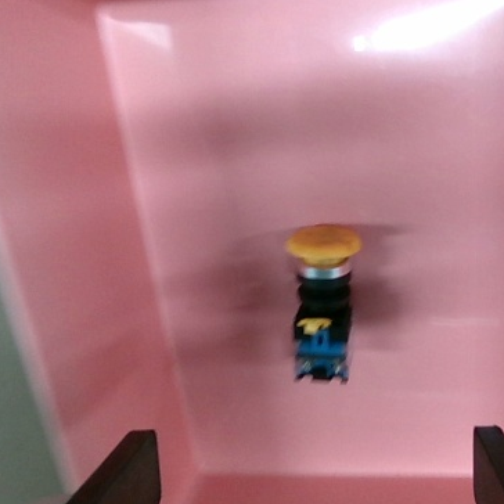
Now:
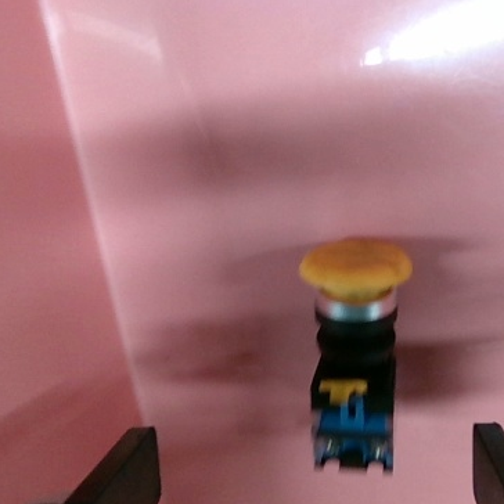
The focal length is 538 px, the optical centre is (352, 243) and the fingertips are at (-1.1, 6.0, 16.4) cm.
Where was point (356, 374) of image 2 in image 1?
[323, 315]
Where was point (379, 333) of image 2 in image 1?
[339, 287]
